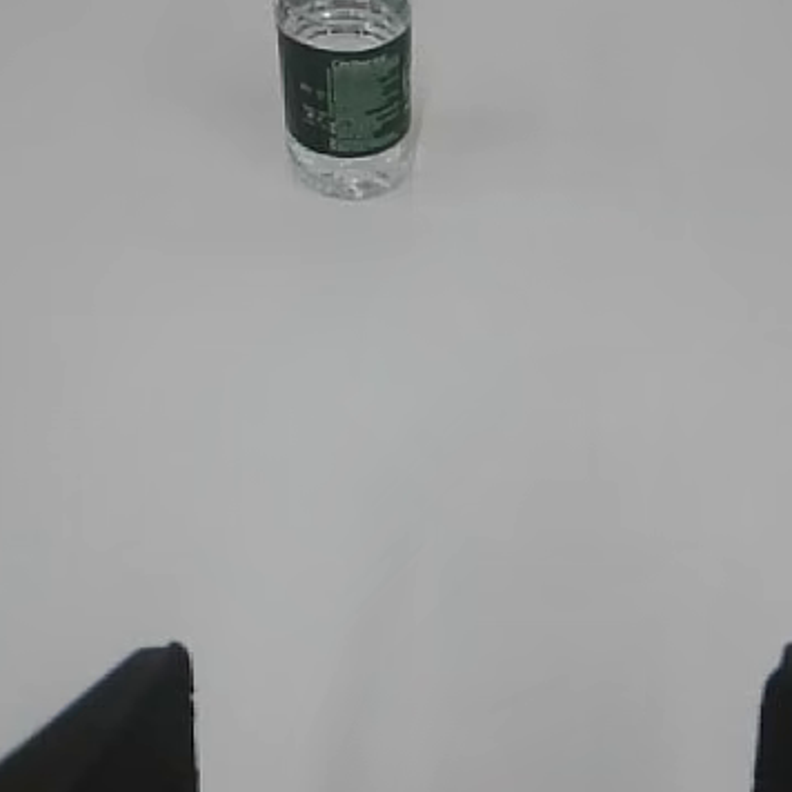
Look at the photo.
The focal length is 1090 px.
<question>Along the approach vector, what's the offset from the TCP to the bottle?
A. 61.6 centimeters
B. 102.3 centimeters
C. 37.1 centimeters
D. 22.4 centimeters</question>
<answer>C</answer>
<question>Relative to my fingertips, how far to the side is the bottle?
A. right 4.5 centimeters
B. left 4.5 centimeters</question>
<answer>B</answer>
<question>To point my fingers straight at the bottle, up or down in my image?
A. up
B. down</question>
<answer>A</answer>
